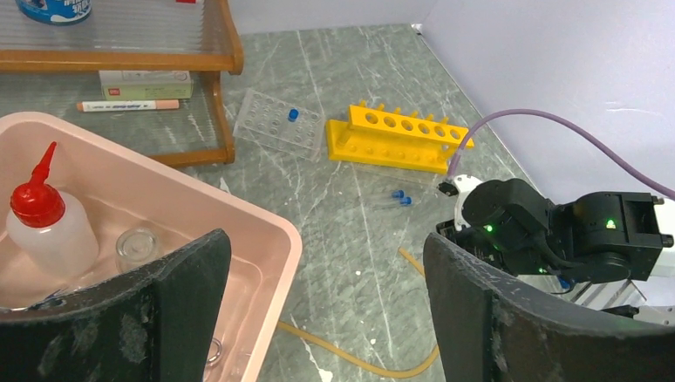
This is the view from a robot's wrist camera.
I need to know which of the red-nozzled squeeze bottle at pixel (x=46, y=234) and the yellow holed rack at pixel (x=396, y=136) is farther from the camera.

The yellow holed rack

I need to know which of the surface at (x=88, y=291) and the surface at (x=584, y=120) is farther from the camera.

The surface at (x=584, y=120)

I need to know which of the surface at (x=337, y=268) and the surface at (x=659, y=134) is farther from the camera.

The surface at (x=659, y=134)

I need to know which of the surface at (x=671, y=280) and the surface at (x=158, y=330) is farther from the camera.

The surface at (x=671, y=280)

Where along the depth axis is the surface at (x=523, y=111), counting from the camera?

817 millimetres

